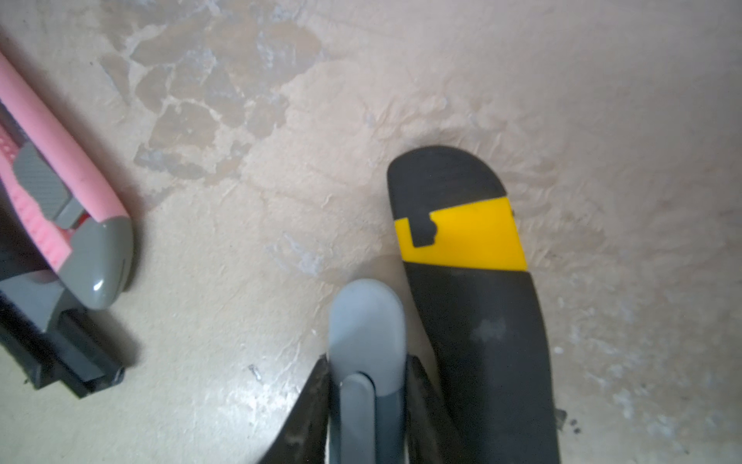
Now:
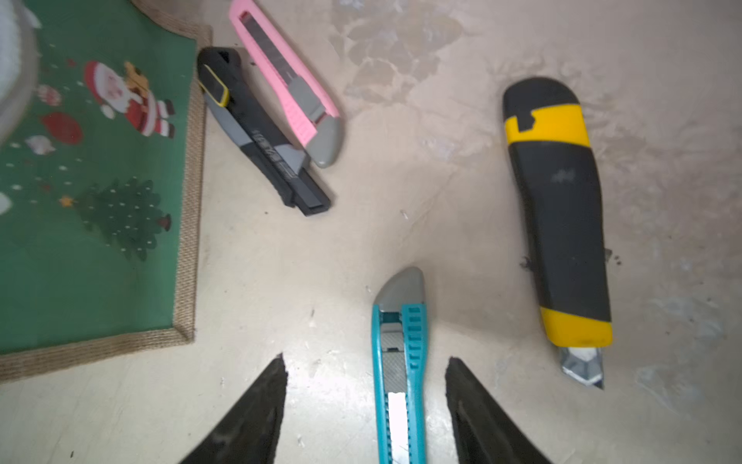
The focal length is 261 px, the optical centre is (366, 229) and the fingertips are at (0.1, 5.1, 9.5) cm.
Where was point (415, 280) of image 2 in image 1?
out of view
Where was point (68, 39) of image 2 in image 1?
out of view
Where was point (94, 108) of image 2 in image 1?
out of view
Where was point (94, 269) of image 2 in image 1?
out of view
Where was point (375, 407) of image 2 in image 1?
out of view
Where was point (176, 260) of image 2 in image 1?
out of view
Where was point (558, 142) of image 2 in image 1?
[476, 271]
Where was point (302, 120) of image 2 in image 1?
[45, 228]
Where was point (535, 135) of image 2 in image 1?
[440, 256]
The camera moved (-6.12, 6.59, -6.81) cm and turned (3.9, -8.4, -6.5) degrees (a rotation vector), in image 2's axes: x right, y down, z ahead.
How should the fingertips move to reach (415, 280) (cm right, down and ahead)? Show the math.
Same point in image 1: out of view, so can't triangulate
Depth by eye ~ 16.0 cm
Right of the camera ~ 3.0 cm
Down from the camera ~ 2.9 cm
Offset = (right, down, depth) - fingertips = (3.0, 2.9, 16.0) - (0.1, 5.1, 9.5) = (2.9, -2.2, 6.5) cm
Would closing now pinch that exact spot? no
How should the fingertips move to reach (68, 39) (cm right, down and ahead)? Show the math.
Same point in image 1: out of view, so can't triangulate
Depth by eye ~ 15.6 cm
Right of the camera ~ -17.9 cm
Down from the camera ~ -10.6 cm
Offset = (right, down, depth) - fingertips = (-17.9, -10.6, 15.6) - (0.1, 5.1, 9.5) = (-18.0, -15.7, 6.1) cm
Would closing now pinch that exact spot? no
